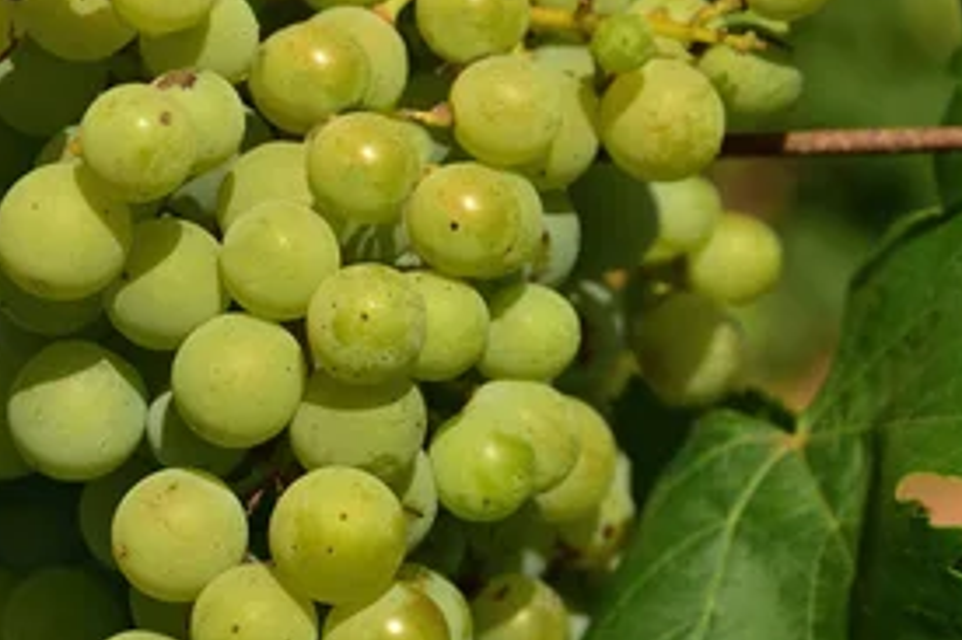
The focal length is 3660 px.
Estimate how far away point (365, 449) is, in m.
0.414
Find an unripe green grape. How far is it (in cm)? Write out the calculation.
Location: (337, 536)
Edge pixels: (302, 477), (372, 596)
Size in the image = sqrt((372 - 302)^2 + (596 - 477)^2) = 138 px
Real size: about 1.5 cm
Distance from the camera = focal length * real size / size in the image = 3660 * 1.5 / 138 = 39.8 cm
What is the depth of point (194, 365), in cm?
41.3
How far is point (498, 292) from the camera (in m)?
0.434
